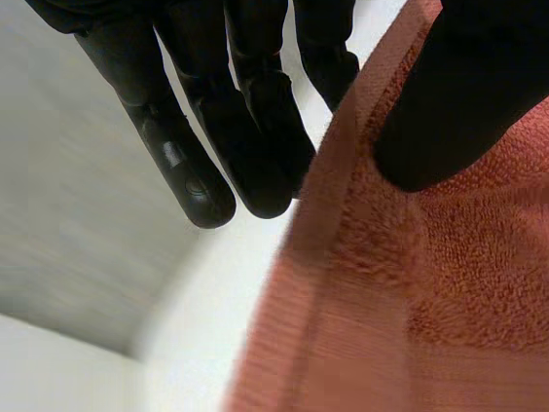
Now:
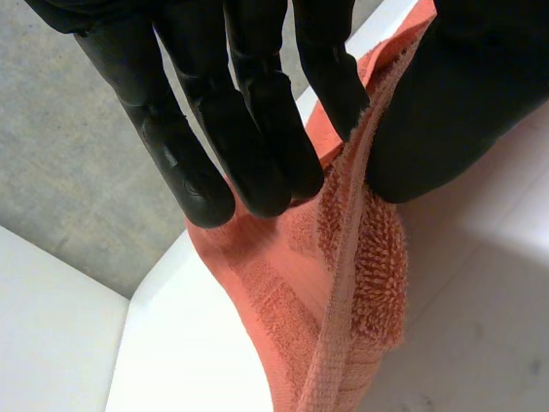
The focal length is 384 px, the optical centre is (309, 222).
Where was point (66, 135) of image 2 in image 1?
[51, 203]
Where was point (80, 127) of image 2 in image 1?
[65, 191]
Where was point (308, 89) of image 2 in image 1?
hidden
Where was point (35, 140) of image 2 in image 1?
[18, 213]
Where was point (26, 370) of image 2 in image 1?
out of view
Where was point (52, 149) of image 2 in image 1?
[37, 219]
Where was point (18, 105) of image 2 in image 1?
out of view
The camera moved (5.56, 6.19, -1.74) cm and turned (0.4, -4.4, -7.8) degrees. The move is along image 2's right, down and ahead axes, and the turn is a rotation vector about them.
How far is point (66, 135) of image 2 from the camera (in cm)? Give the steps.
In image 1: (51, 203)
Lens distortion: small
Corrected for the turn = (51, 203) rotated by (-0.4, 4.4, 7.8) degrees = (96, 175)
Parallax in y = 175 − 135 = 40 px
Pixels from centre = 175 − 222 = -47 px
Depth = (focal length × move down − pixels from centre × move ahead) ÷ parallax = (384 × 6.19 − (-47) × (-1.74)) ÷ 40 = (2376.96 − 81.78) ÷ 40 = 2295.18 ÷ 40 = 57.4 cm
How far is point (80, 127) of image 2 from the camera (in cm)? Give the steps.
In image 1: (65, 191)
Lens distortion: small
Corrected for the turn = (65, 191) rotated by (-0.4, 4.4, 7.8) degrees = (111, 166)
Parallax in y = 166 − 127 = 39 px
Pixels from centre = 166 − 222 = -56 px
Depth = (focal length × move down − pixels from centre × move ahead) ÷ parallax = (384 × 6.19 − (-56) × (-1.74)) ÷ 39 = (2376.96 − 97.44) ÷ 39 = 2279.52 ÷ 39 = 58.4 cm
